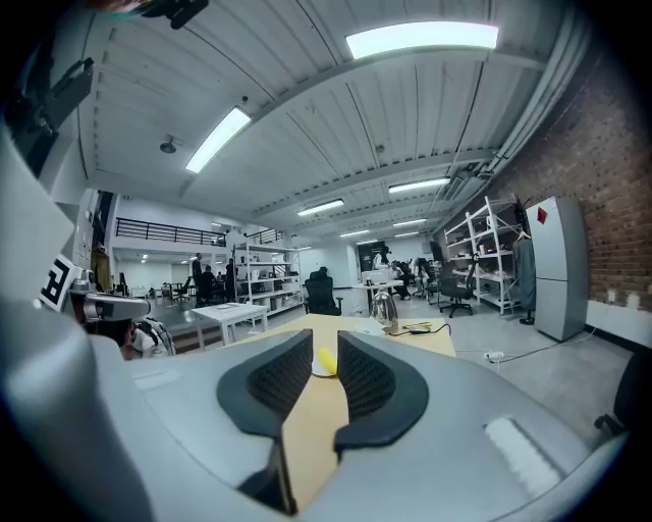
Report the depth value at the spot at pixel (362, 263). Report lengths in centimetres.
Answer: 535.6 cm.
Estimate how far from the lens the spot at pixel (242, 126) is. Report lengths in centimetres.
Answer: 108.9 cm.
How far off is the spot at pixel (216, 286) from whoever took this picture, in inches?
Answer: 158.9 in.
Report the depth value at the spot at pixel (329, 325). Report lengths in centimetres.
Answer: 94.9 cm.
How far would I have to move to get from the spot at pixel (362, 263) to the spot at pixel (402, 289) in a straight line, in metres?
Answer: 1.740 m.
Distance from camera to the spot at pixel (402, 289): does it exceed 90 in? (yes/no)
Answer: Yes.
